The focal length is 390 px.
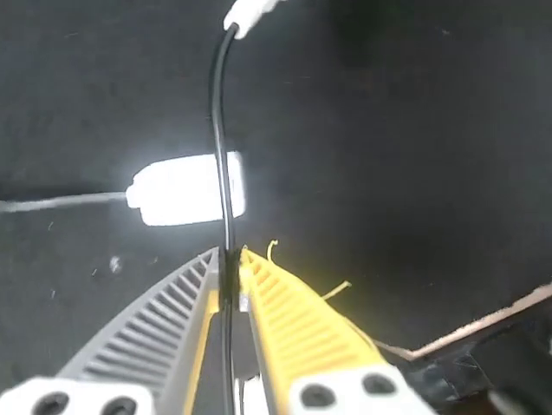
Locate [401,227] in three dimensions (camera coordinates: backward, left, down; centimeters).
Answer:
(-21.8, -6.9, 1.1)

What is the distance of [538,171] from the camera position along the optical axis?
0.682 feet

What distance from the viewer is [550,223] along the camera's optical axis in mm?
216

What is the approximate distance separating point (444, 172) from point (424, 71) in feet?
0.172

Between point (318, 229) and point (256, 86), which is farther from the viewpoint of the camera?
point (318, 229)

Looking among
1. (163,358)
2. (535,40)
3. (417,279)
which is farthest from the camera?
(417,279)

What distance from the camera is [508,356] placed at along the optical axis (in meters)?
0.233

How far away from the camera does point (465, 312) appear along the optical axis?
0.763ft

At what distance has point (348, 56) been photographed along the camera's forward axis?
0.193m

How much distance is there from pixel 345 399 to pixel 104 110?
0.182 metres

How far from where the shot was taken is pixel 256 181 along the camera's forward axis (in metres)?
0.212

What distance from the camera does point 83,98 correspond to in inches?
7.79

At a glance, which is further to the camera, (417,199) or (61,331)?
(61,331)

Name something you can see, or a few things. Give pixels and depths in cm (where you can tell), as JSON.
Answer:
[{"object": "black cord", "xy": [218, 129]}, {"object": "bench", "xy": [389, 129], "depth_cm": 20.3}]

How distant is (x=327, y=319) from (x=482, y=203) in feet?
0.498

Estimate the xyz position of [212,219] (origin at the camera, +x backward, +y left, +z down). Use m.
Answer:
(-0.218, 0.035, 0.006)

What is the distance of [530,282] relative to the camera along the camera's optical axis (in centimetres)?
22.6

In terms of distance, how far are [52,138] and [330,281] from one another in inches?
6.67
